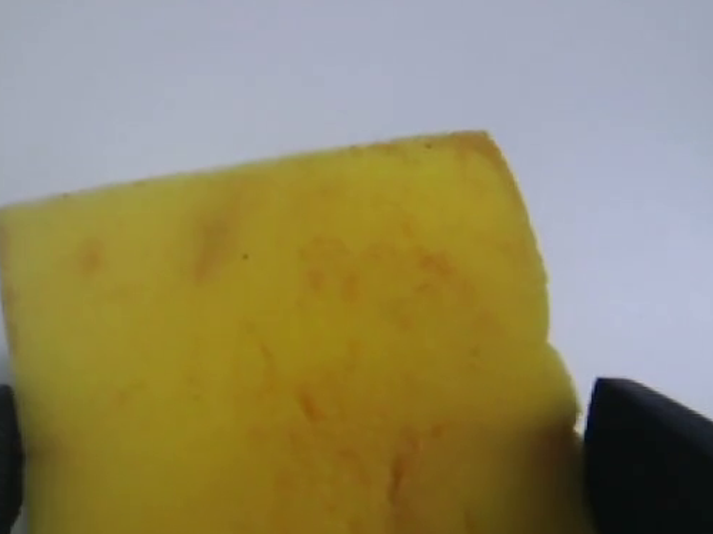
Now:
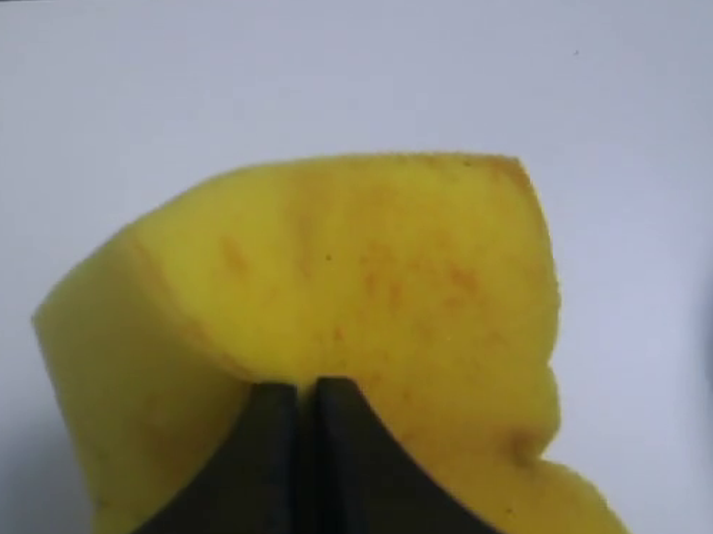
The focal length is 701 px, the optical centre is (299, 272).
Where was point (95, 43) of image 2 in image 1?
out of view
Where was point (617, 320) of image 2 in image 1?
[661, 275]
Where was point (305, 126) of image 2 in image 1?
[320, 51]
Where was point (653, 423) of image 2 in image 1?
[698, 388]
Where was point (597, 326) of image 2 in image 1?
[639, 281]
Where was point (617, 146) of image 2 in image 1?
[665, 87]
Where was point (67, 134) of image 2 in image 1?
[56, 49]
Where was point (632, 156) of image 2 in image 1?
[680, 98]
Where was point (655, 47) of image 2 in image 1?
out of view
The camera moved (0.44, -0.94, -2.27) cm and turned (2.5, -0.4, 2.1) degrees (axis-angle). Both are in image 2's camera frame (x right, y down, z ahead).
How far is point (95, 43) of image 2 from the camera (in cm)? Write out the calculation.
In image 1: out of view, so can't triangulate
Depth ≈ 27.6 cm
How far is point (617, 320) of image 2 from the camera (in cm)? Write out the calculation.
In image 1: (661, 275)
Lens distortion: small
Without the rotation = (661, 275) rotated by (-2.5, 0.4, -2.1) degrees = (668, 292)
Parallax in x = 668 - 617 = 51 px
Pixels from centre = 668 - 299 = 369 px
Depth = (focal length * move right - pixels from centre * move ahead) / parallax = (701 * 0.44 - 369 * (-2.27)) / 51 = (308.44 - (-837.63)) / 51 = 1146.07 / 51 = 22.5 cm
